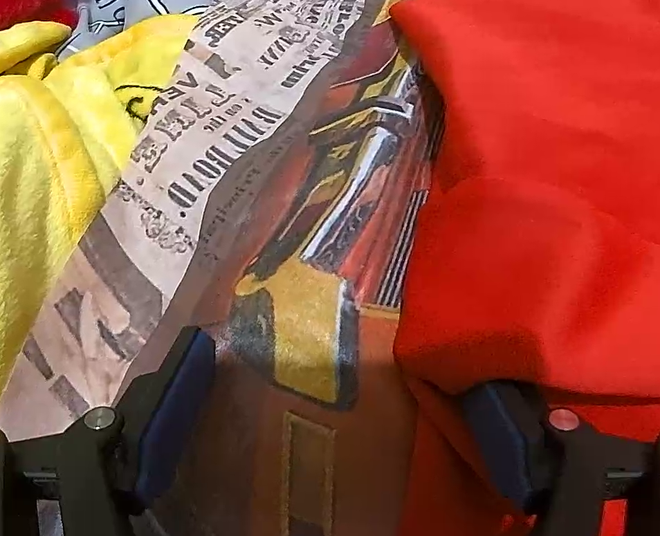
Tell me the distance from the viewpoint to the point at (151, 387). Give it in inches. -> 3in
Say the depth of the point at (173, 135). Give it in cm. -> 17cm
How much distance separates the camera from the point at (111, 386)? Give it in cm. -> 12cm
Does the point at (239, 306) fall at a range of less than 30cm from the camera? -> Yes
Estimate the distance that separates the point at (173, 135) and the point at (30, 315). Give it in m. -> 0.10m
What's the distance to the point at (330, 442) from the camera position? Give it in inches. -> 4in
